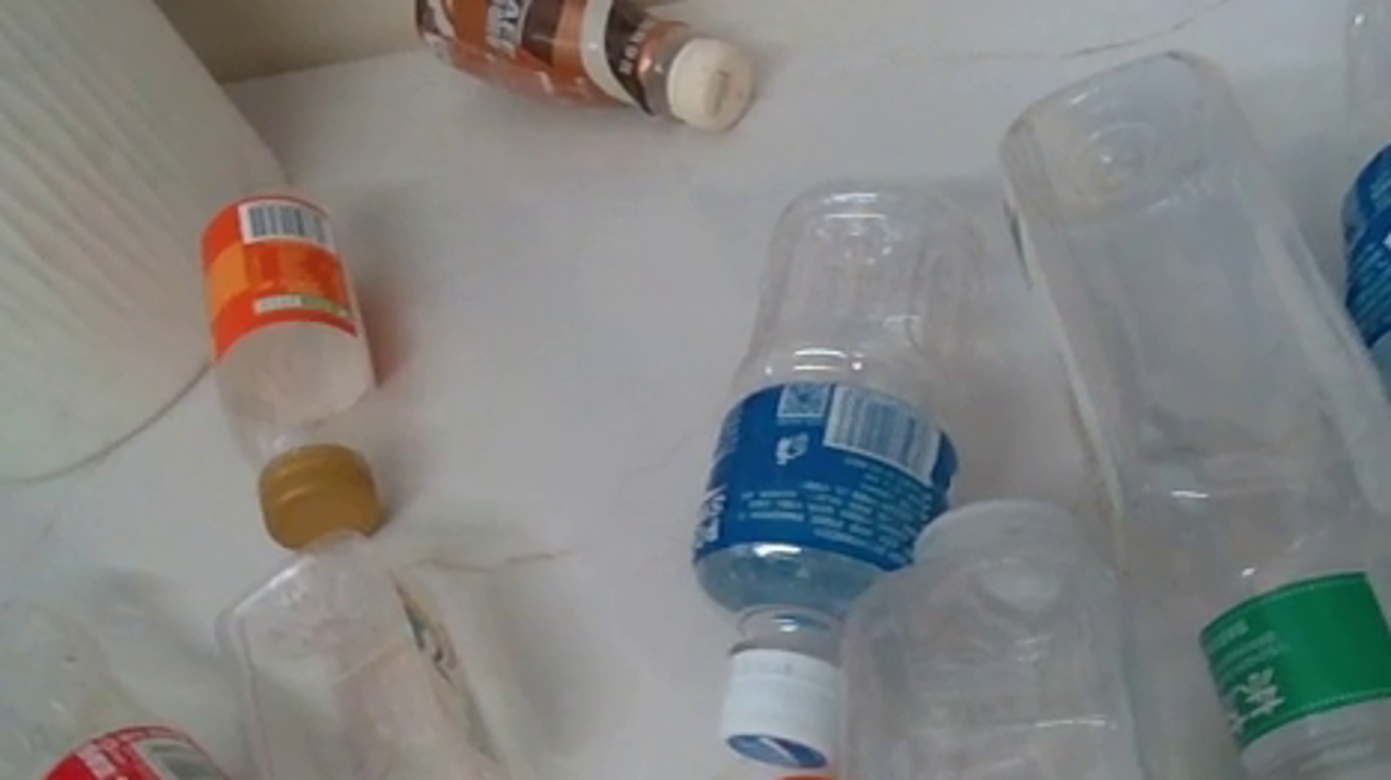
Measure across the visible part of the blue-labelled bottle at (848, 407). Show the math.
Actual size ≈ 16.0 cm
Edge pixels: (761, 757), (903, 188)
Size in pixels = √((903 - 761)² + (757 - 188)²) = 586 px
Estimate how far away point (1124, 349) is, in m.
0.27
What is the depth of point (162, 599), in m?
0.47
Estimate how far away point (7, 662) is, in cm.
39.5
